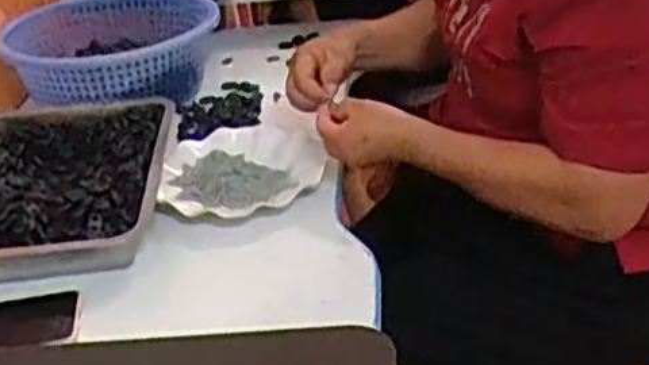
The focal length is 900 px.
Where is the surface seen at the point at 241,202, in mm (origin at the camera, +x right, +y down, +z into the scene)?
(-85, 20, 926)

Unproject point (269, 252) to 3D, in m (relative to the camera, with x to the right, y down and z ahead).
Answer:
(-0.052, 0.066, 0.866)

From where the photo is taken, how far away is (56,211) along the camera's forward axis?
88.4cm

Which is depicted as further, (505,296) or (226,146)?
(226,146)

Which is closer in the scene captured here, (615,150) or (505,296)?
(615,150)

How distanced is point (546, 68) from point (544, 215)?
0.135m

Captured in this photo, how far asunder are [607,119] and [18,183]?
0.610 meters

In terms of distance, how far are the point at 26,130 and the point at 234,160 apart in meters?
0.270

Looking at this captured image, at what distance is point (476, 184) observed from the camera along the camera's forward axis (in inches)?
32.98

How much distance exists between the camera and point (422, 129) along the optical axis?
852 millimetres

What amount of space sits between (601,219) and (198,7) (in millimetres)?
687

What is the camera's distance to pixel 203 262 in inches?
34.26

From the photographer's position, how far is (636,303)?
2.948ft

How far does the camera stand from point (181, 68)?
3.716 ft

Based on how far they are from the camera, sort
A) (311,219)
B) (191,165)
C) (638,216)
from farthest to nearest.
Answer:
1. (191,165)
2. (311,219)
3. (638,216)

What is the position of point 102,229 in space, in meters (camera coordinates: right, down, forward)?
(-0.212, 0.044, 0.873)

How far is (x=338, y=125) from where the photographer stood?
0.912 m

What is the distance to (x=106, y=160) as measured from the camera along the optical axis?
1048 mm

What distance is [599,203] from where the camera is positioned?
2.596ft

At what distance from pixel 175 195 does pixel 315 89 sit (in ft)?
0.616

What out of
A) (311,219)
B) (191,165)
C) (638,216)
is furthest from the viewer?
(191,165)

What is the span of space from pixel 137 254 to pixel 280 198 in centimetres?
14.9

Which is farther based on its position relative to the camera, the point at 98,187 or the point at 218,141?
the point at 218,141
